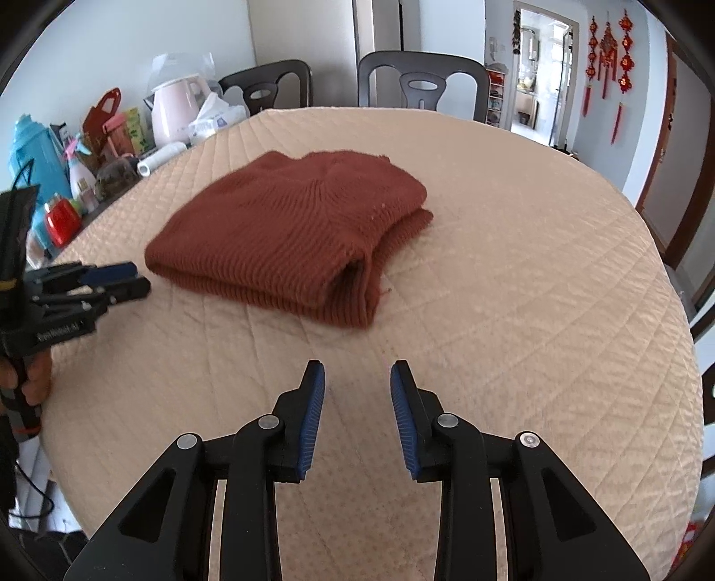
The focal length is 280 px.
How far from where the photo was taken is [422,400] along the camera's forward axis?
0.09 m

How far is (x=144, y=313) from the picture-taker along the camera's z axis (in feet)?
0.56

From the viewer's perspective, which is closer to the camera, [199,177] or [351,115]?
[199,177]

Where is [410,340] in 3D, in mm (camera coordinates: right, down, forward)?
(30, 21, 148)

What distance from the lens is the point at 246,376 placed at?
0.14 metres

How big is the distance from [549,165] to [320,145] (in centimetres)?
37.7

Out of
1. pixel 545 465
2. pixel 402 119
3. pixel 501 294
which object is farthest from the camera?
pixel 402 119

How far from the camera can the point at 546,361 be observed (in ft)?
0.43

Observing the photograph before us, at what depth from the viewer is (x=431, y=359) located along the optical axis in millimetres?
140

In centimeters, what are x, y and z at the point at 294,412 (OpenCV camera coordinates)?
(-2.0, 3.6, 8.4)

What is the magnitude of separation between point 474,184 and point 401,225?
5.79 inches

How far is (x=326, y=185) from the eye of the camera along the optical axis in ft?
0.59

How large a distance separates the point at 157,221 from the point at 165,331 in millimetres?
192

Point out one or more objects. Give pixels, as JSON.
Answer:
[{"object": "blue flask", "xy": [29, 157]}]

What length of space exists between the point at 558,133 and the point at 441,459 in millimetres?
4029

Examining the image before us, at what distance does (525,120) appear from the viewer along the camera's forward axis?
10.957 feet

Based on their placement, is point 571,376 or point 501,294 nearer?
point 571,376

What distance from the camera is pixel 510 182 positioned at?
0.28 meters
